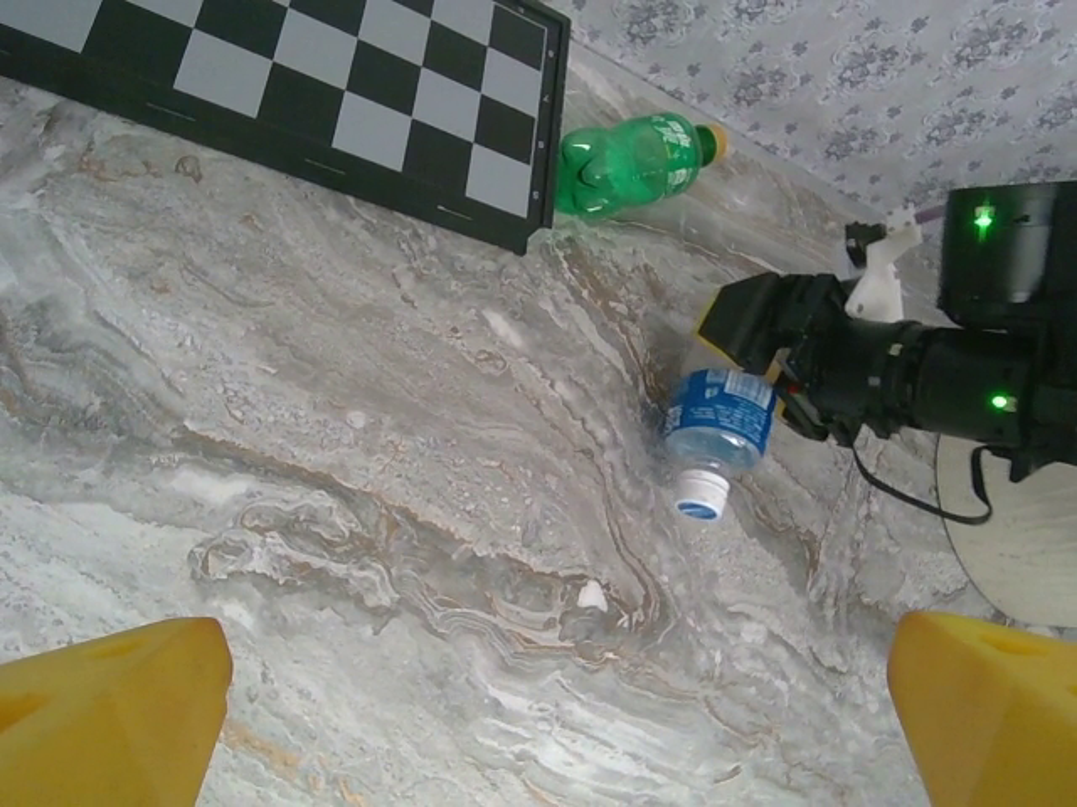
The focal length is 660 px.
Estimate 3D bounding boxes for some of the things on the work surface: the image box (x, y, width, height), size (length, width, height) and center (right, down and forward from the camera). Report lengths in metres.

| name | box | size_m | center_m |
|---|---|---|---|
| green plastic bottle | [555, 113, 172, 106] | [0.153, 0.056, 0.063] | [0.078, -0.169, 0.485] |

